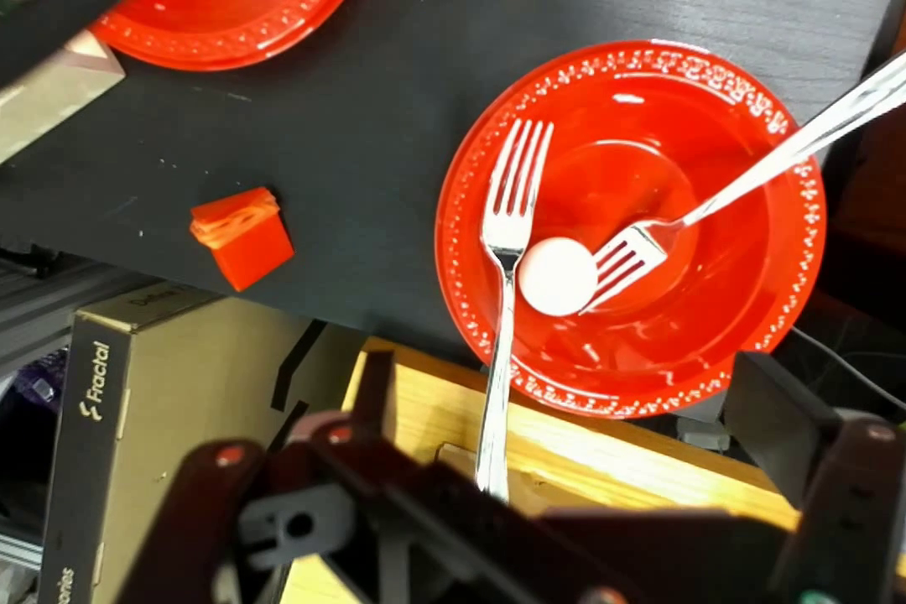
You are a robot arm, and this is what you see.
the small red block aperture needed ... 4.4 cm.
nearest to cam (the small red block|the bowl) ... The bowl.
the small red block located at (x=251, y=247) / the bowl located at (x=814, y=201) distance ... 26.8 cm.
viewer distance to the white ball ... 31.3 cm.
